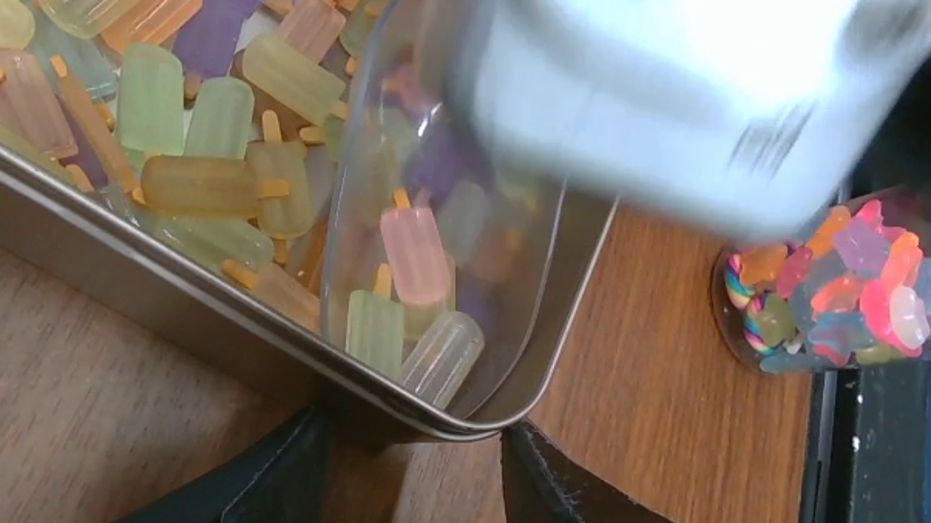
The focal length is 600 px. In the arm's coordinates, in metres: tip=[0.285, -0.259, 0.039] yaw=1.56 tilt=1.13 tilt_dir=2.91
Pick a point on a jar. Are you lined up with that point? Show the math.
Jar: at (836, 296)
Going straight down, the gripper lands at: (413, 423)
Offset right in the picture ~ 0.159 m
Offset up in the picture ~ 0.049 m
Picture right, in the arm's axes = (cos(yaw), sin(yaw)) = (cos(1.56), sin(1.56)) = (0.011, 1.000)
Picture up, in the arm's axes = (-sin(yaw), cos(yaw)) = (-1.000, 0.011)
Move = offset right * picture right + offset up * picture up = 0.159 * (0.011, 1.000) + 0.049 * (-1.000, 0.011) = (-0.047, 0.160) m
New position = tip + move = (0.285, -0.259) + (-0.047, 0.160) = (0.238, -0.099) m
Distance to move = sqrt((-0.047)**2 + 0.160**2) = 0.167 m
Lined up (within 0.02 m)? 0.167 >= 0.02, so no
